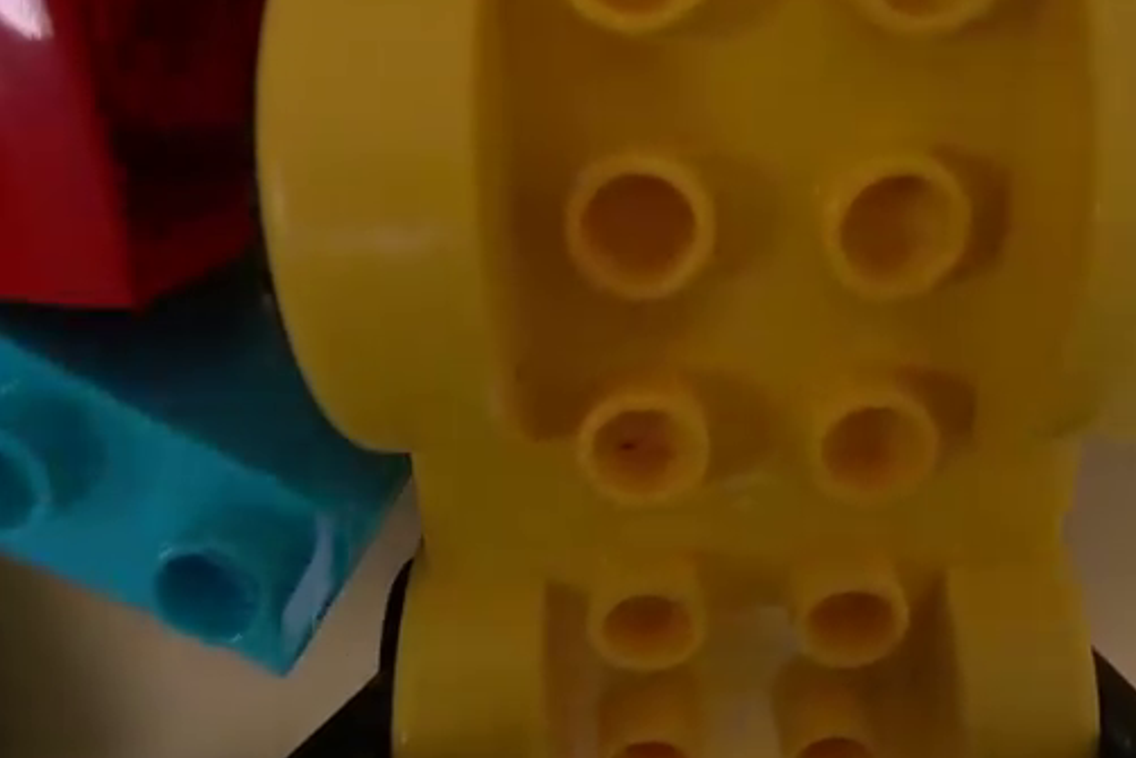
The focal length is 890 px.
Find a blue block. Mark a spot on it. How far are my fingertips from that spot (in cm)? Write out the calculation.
Where the fingertips would meet: pixel (698, 695), depth ≈ 9.5 cm
Blue block: pixel (148, 455), depth ≈ 6.5 cm
Forward = object depth - fingertip depth = 6.5 - 9.5 = -3.0 cm
Right of the fingertips ≈ -4.1 cm
Down from the fingertips ≈ -2.8 cm
Distance = sqrt(forward^2 + right^2 + down^2) = sqrt((-3.0)^2 + (-4.1)^2 + (-2.8)^2) = 5.8 cm
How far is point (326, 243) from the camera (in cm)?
5.0
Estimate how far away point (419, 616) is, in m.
0.067
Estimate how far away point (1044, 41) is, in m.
0.053
